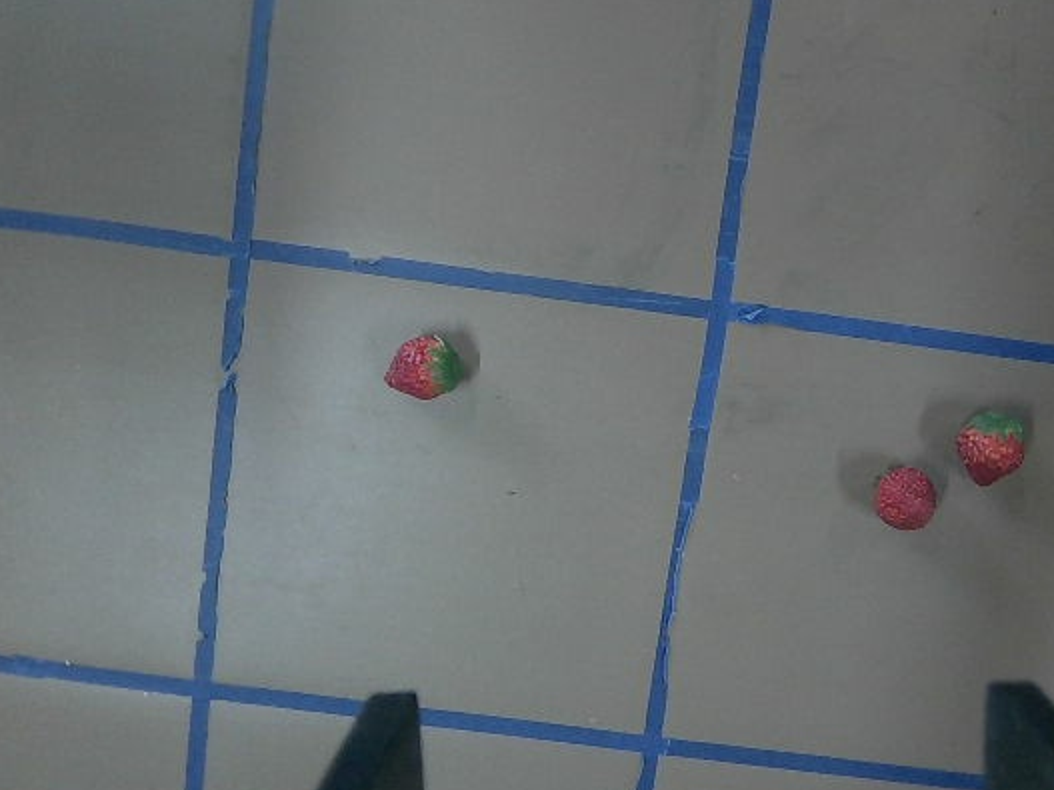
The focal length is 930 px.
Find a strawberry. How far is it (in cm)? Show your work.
Pixel: (991, 441)
Opposite edges: (962, 461), (1023, 428)
Apparent size = sqrt((1023 - 962)^2 + (461 - 428)^2) = 69 px
Physical size ≈ 3.4 cm
Depth = focal length * physical size / apparent size = 930 * 3.4 / 69 = 45.8 cm
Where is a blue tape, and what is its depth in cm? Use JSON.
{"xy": [199, 781], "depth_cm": 49.8}
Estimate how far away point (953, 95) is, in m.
0.461
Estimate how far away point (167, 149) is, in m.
0.459
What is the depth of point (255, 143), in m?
0.460
